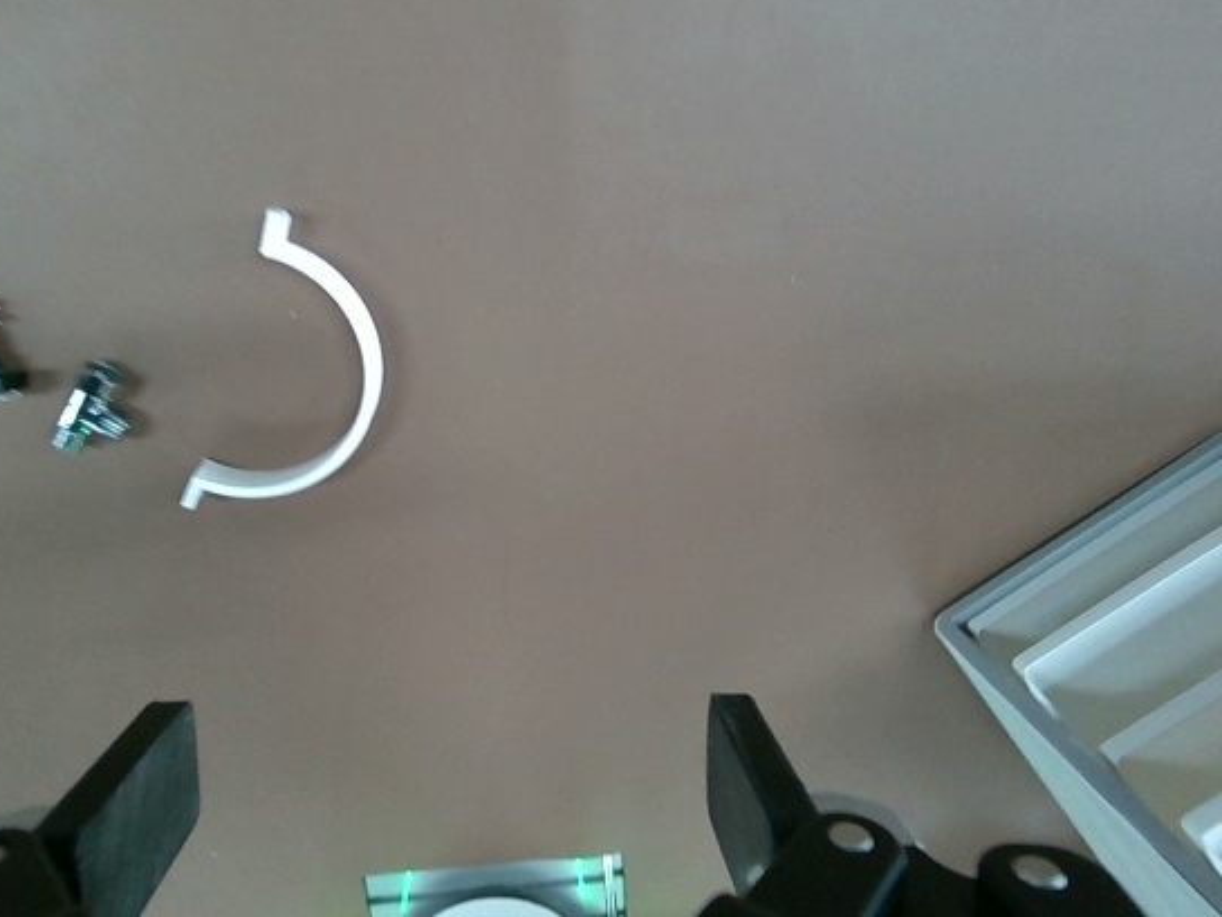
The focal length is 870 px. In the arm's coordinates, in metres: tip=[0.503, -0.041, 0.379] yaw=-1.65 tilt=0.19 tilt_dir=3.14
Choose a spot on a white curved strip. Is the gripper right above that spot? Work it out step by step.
White curved strip: pixel (214, 478)
Spot straight below the gripper: (484, 316)
Error right in the image ≈ -0.175 m
Error up in the image ≈ -0.100 m
Image right, in the arm's axes = (cos(yaw), sin(yaw)) = (cos(-1.65), sin(-1.65)) = (-0.079, -0.997)
Image up, in the arm's axes = (-sin(yaw), cos(yaw)) = (0.997, -0.079)
Move = error right × image right + error up × image up = -0.175 × (-0.079, -0.997) + (-0.100) × (0.997, -0.079) = (-0.086, 0.182) m
New position = tip + move = (0.503, -0.041) + (-0.086, 0.182) = (0.417, 0.141) m
Length of the move = √((-0.086)² + 0.182²) = 0.201 m
Lined up (within 0.02 m)? 0.201 ≥ 0.02, so no
